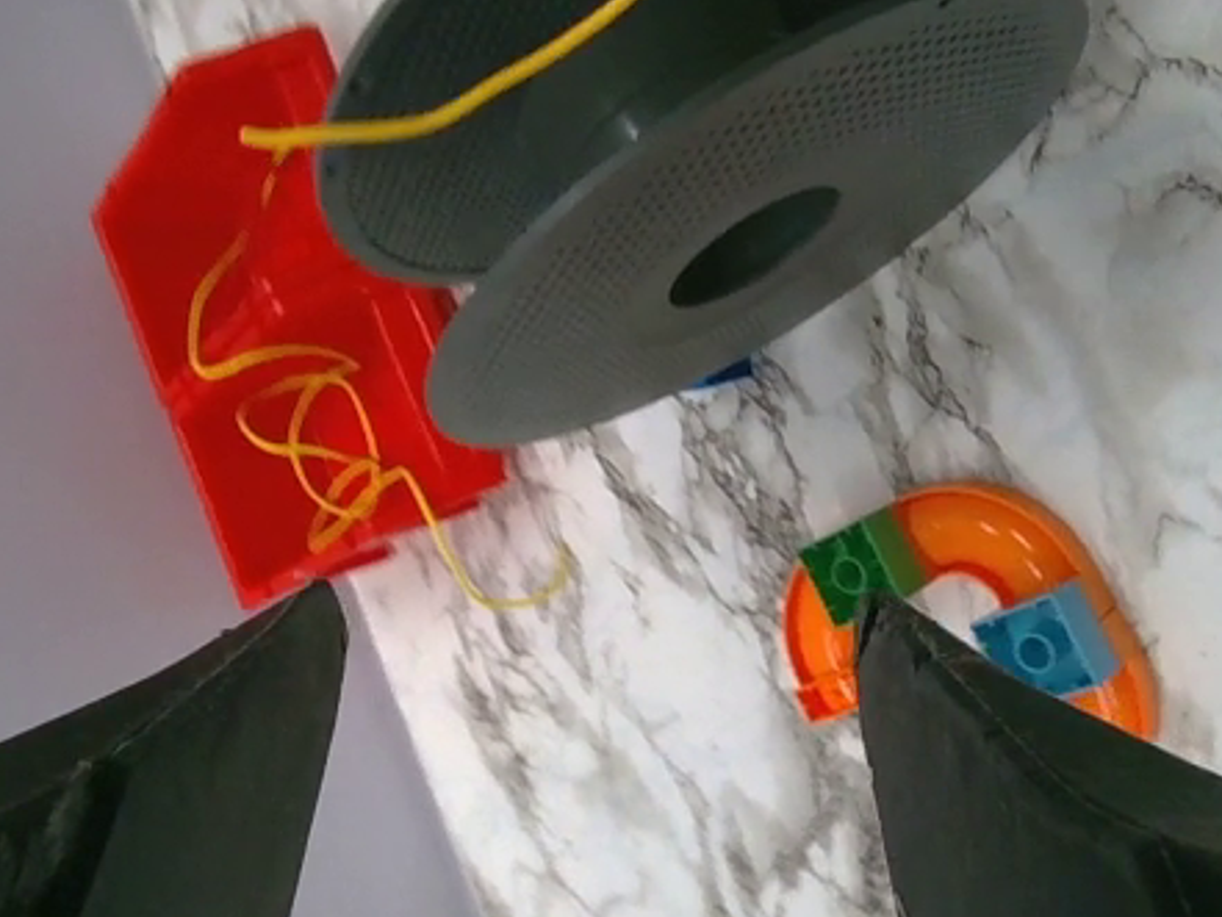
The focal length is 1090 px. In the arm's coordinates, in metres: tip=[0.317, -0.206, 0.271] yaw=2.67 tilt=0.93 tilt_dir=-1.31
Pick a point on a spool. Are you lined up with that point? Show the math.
Spool: at (915, 90)
Going straight down, the gripper lands at: (1175, 401)
Error right in the picture ≈ -0.029 m
Error up in the picture ≈ 0.083 m
Picture right, in the arm's axes = (cos(yaw), sin(yaw)) = (cos(2.67), sin(2.67)) = (-0.891, 0.454)
Picture up, in the arm's axes = (-sin(yaw), cos(yaw)) = (-0.454, -0.891)
Move = error right * picture right + error up * picture up = -0.029 * (-0.891, 0.454) + 0.083 * (-0.454, -0.891) = (-0.012, -0.087) m
Goal = tip + move = (0.317, -0.206) + (-0.012, -0.087) = (0.305, -0.293) m
Length of the move = sqrt((-0.012)^2 + (-0.087)^2) = 0.088 m
Lined up (within 0.02 m)? 0.088 >= 0.02, so no
